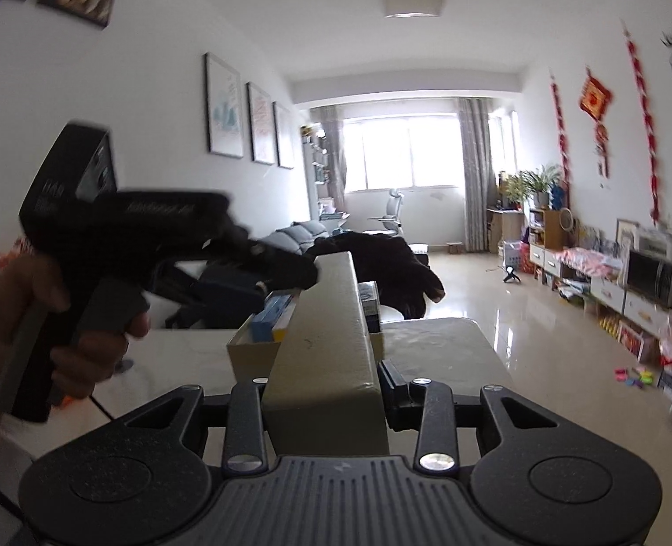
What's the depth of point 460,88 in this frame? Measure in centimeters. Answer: 339.0 cm.
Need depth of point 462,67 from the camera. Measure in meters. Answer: Somewhere near 3.250 m.
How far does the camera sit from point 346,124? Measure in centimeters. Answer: 474.3 cm from the camera.
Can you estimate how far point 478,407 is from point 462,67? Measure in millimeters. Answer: About 4360 mm apart.
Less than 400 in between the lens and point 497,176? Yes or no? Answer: yes
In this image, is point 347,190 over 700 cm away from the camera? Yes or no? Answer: no
